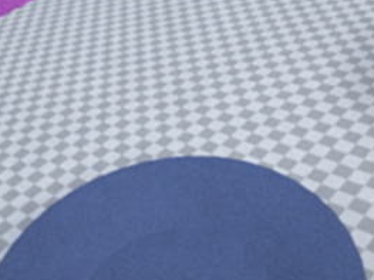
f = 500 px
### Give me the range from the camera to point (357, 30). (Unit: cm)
The depth is 37.2 cm.

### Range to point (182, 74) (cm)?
Approximately 36.1 cm.

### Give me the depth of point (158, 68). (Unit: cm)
I'd estimate 37.2 cm.

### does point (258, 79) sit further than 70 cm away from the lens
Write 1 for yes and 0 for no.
0

